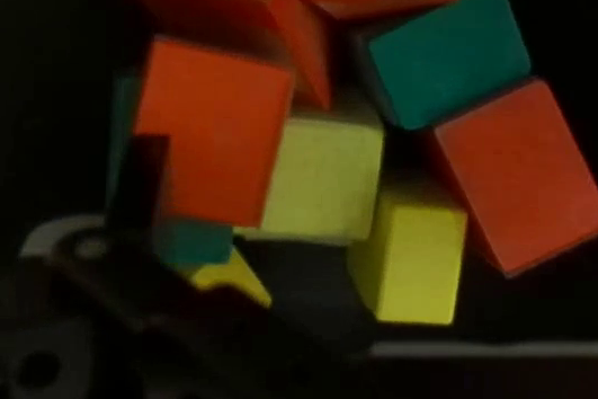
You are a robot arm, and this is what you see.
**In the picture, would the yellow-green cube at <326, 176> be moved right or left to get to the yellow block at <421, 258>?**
right

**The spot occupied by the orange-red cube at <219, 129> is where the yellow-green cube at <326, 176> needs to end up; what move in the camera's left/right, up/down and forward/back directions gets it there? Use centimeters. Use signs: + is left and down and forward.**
[+2.3, -1.1, -2.3]

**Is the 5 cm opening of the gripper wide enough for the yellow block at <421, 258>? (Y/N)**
Y.

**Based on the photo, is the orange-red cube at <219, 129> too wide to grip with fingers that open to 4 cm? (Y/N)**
N.

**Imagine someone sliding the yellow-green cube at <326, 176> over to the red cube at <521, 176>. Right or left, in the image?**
right

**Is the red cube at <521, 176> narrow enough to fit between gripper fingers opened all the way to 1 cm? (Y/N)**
N.

